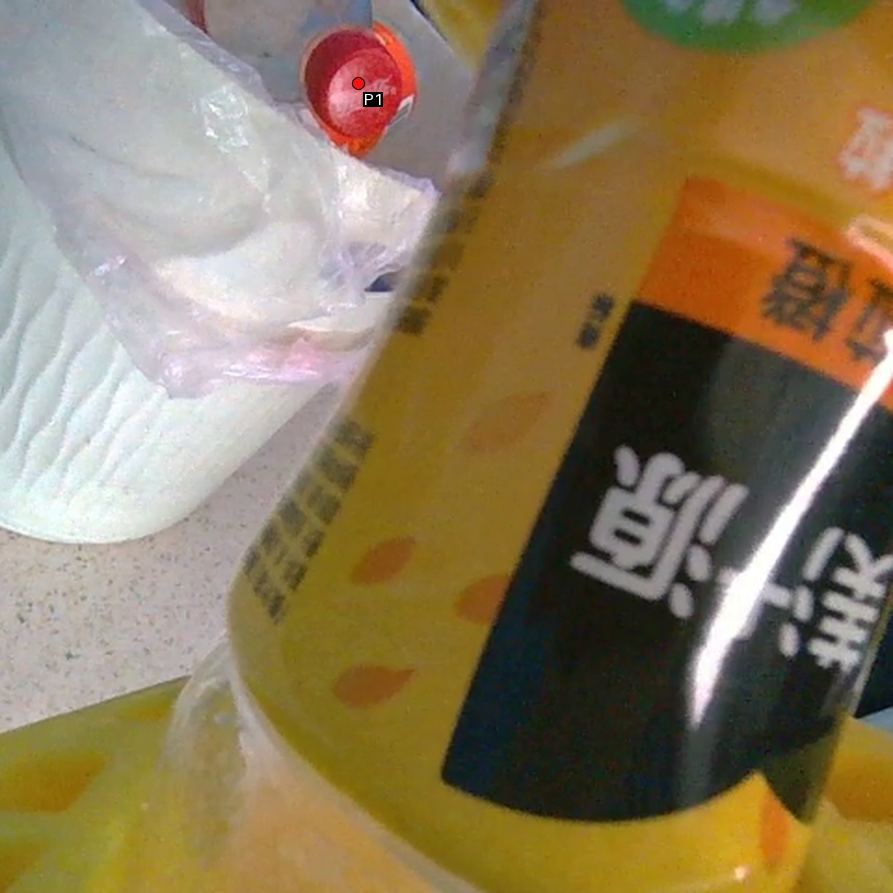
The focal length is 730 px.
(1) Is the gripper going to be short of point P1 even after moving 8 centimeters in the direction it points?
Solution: Yes.
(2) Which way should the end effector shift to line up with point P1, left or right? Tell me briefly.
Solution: I'd say left.
